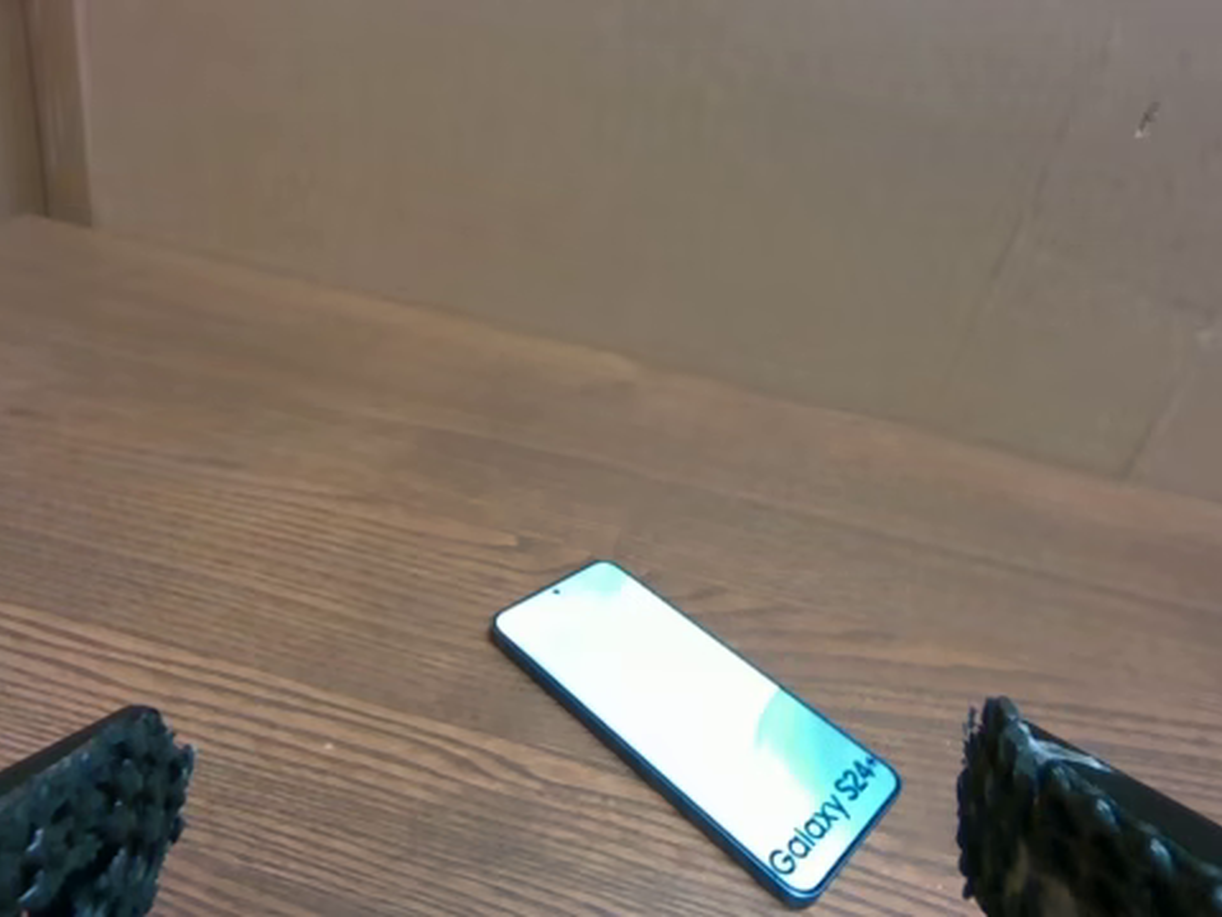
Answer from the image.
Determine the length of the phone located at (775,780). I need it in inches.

6 in

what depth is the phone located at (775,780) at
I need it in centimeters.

30 cm

